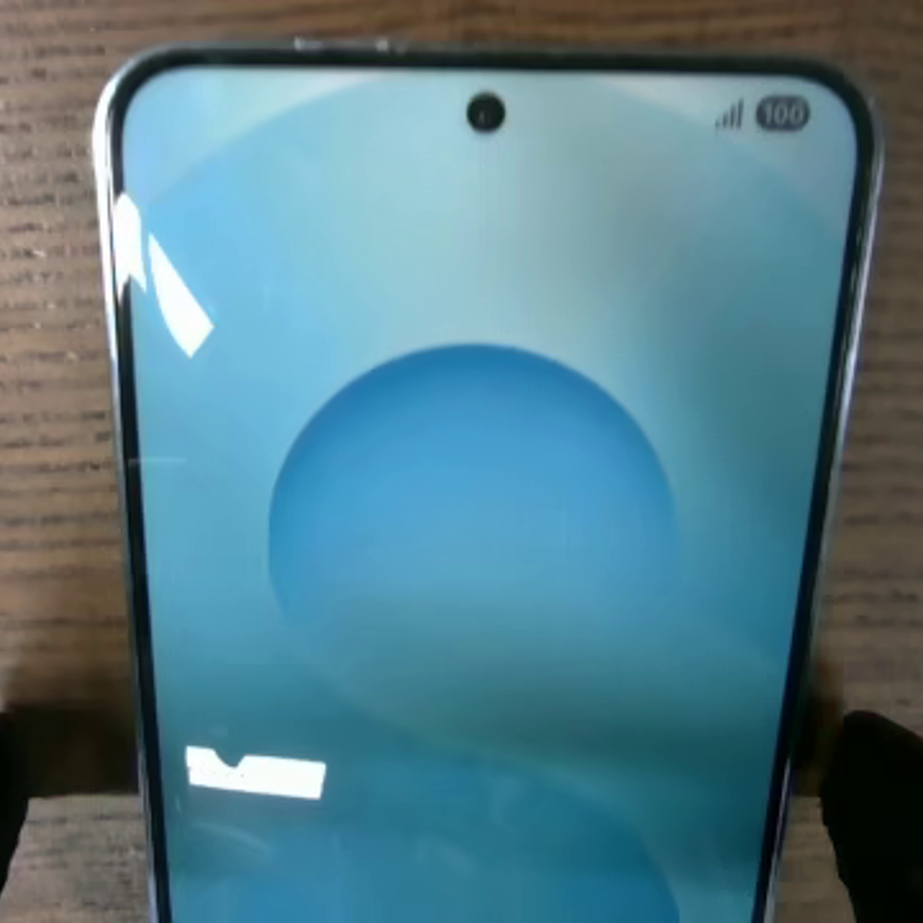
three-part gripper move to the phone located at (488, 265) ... 6 mm right, 54 mm up, 11 mm forward
